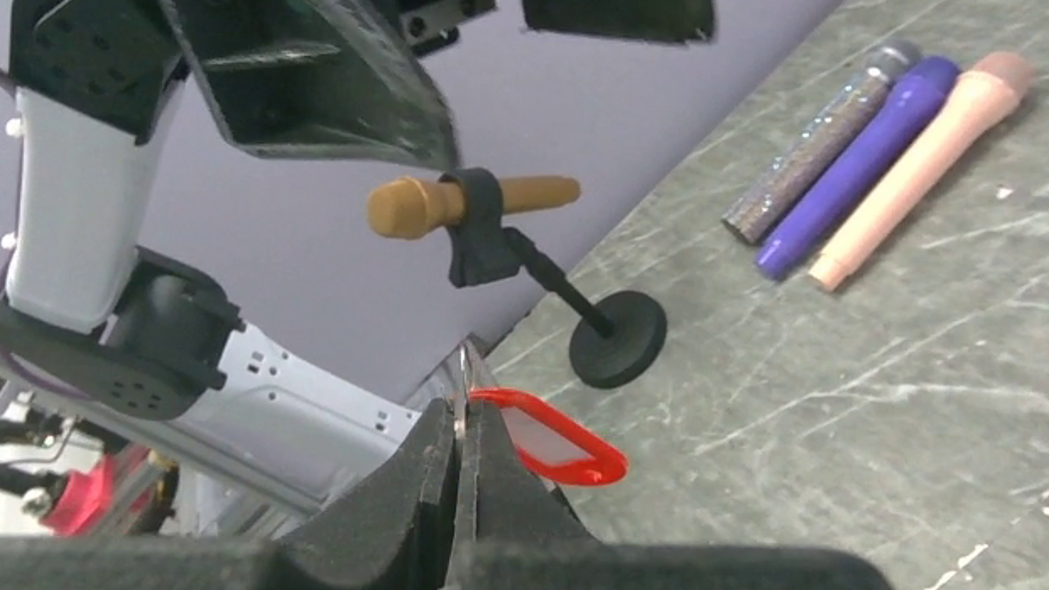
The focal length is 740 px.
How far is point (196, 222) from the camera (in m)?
0.747
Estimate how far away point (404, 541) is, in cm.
7.6
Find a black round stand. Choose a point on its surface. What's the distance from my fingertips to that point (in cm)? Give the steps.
Where the fingertips would meet: pixel (464, 415), depth ≈ 14.9 cm
Black round stand: pixel (615, 355), depth ≈ 72.7 cm
Ahead = object depth - fingertip depth = 72.7 - 14.9 = 57.8 cm
Right of the fingertips ≈ 12.7 cm
Down from the fingertips ≈ 1.4 cm
Straight-line distance = sqrt(ahead^2 + right^2 + down^2) = sqrt(57.8^2 + 12.7^2 + 1.4^2) = 59.2 cm
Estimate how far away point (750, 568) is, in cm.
3.3
